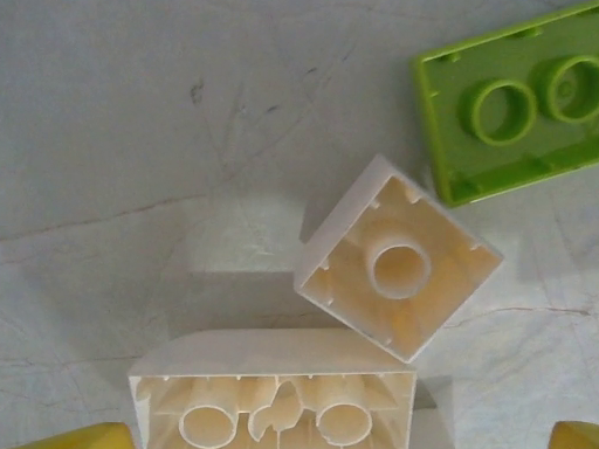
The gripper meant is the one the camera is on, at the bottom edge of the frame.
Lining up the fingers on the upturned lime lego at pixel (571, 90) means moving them 4.9 centimeters right and 6.5 centimeters up.
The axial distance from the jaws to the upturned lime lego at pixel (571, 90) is 3.6 centimeters.
